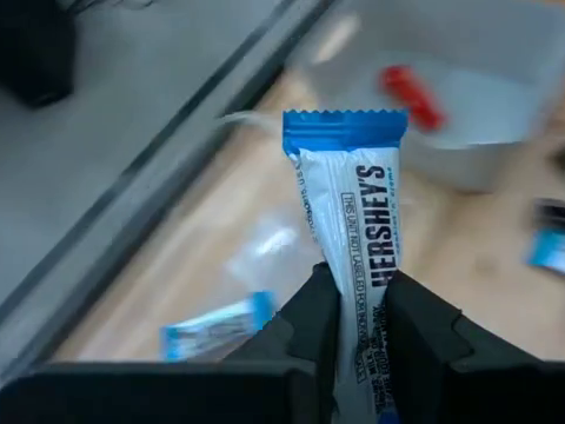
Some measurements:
[request] From the camera's point of view, is the blue-and-white candy bar at (349, 189) more than 3.9 centimetres away? Answer in JSON.
[reply] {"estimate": true}
[request] From the camera's point of view, is the surface at (419, 353) more than 10 centimetres away? Answer in JSON.
[reply] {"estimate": false}
[request] From the camera's point of view, is the surface at (32, 233) more than 300 centimetres away? Answer in JSON.
[reply] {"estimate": false}
